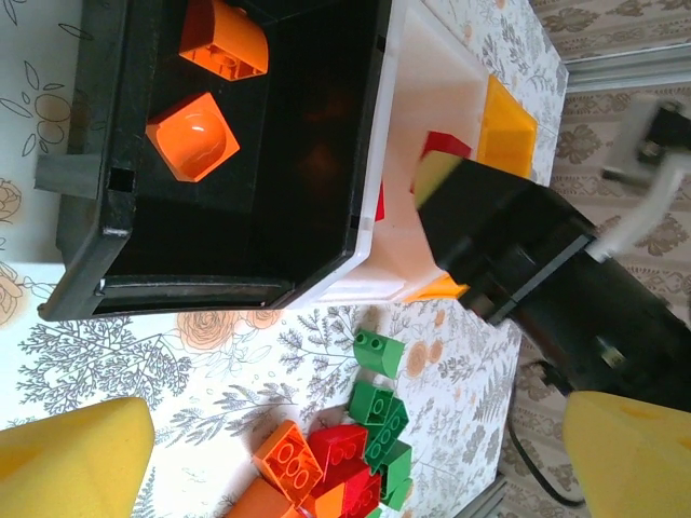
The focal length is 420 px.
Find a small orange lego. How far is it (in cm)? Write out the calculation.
Pixel: (192, 137)
Edges: (163, 157), (225, 121)
Size in the image = sqrt((225 - 163)**2 + (157 - 121)**2) = 72 px
Real size ~ 3.4 cm
Depth = focal length * real size / size in the image = 420 * 3.4 / 72 = 19.8 cm
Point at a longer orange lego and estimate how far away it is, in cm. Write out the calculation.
Pixel: (284, 459)
Edges: (273, 482), (308, 447)
Size in the image = sqrt((308 - 273)**2 + (482 - 447)**2) = 49 px
Real size ~ 3.4 cm
Depth = focal length * real size / size in the image = 420 * 3.4 / 49 = 29.1 cm
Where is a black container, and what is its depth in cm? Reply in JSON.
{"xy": [245, 237], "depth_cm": 25.1}
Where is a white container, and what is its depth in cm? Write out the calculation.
Pixel: (439, 91)
Edges: (377, 303), (447, 29)
Size in the image = sqrt((447 - 377)**2 + (303 - 29)**2) = 283 px
Real size ~ 18.8 cm
Depth = focal length * real size / size in the image = 420 * 18.8 / 283 = 27.9 cm
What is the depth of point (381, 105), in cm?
21.1
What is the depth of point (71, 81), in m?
0.18
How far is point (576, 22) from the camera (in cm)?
58.9
